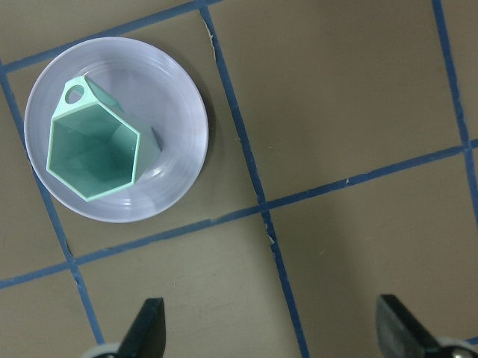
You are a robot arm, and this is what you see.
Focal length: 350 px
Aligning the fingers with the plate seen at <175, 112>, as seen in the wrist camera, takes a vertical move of one hundred eight millimetres up.
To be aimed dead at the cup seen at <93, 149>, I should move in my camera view up.
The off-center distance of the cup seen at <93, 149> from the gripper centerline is one hundred seventy-one millimetres to the left.
